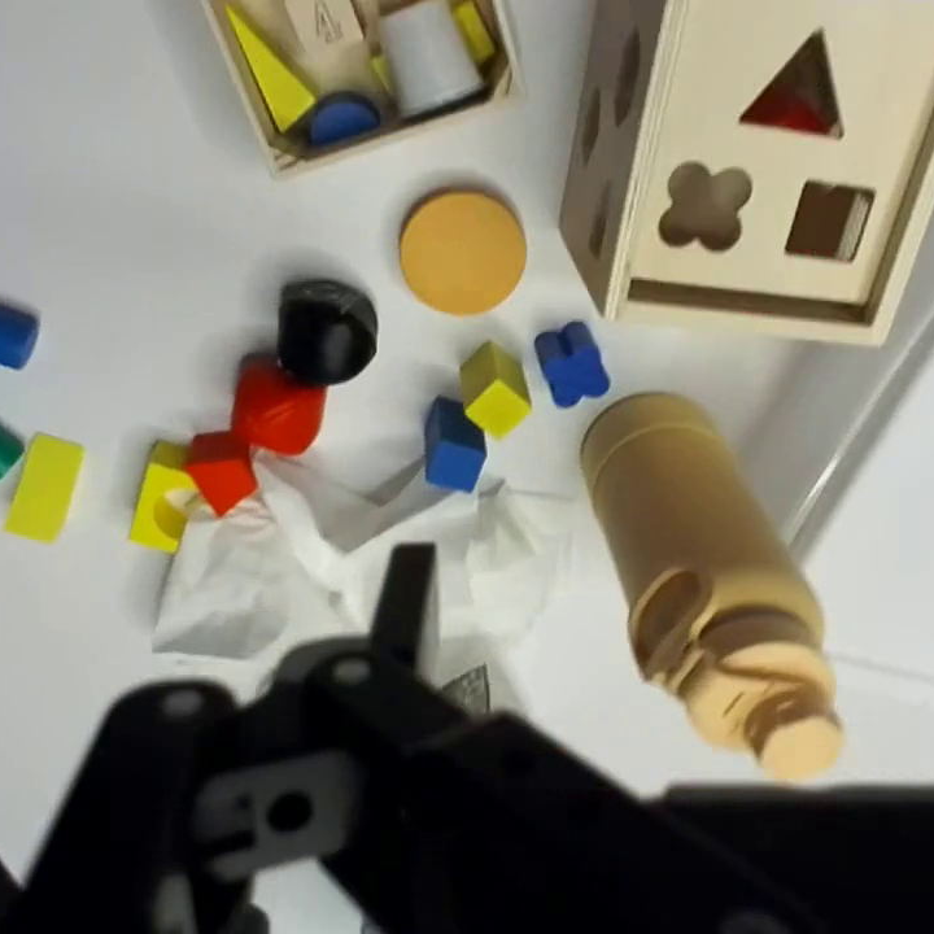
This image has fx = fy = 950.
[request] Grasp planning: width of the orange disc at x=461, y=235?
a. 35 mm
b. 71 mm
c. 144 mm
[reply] b.
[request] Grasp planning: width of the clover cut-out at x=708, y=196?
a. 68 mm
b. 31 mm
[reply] b.
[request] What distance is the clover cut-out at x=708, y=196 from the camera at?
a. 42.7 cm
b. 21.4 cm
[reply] a.
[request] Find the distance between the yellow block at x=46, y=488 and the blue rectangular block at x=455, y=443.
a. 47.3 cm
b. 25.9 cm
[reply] b.
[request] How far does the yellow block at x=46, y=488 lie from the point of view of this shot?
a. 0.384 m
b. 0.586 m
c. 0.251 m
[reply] b.
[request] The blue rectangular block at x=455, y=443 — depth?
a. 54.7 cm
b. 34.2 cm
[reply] a.
